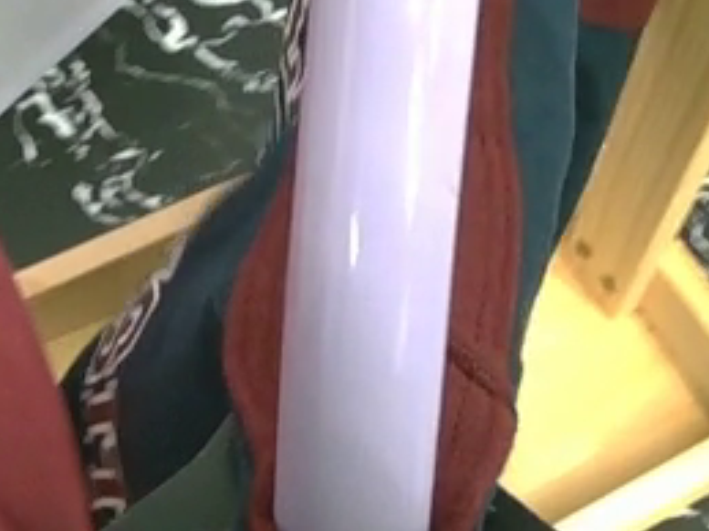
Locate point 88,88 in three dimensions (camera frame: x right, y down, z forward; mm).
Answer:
(-155, -103, 625)

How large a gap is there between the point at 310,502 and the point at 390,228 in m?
0.023

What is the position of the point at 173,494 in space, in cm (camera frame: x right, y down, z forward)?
(-1.7, 2.1, 10.1)

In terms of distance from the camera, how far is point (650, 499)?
45.4 cm

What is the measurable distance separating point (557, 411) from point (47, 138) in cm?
32.1

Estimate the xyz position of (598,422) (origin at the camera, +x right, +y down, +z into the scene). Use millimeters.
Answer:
(119, 77, 519)

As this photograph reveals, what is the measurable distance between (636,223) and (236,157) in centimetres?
23.3

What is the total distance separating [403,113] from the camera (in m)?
0.083

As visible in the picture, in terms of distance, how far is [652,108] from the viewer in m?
0.418

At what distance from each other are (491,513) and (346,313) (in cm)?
2.6

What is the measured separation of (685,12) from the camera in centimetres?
36.8

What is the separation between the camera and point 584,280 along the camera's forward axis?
0.551m

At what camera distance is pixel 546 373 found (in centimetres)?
53.1

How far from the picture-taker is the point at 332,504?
0.084 m

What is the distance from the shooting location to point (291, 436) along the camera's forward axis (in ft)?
0.282

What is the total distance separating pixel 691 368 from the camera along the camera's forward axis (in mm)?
521

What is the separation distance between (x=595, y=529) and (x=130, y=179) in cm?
31.4

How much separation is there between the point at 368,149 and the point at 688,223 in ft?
1.738
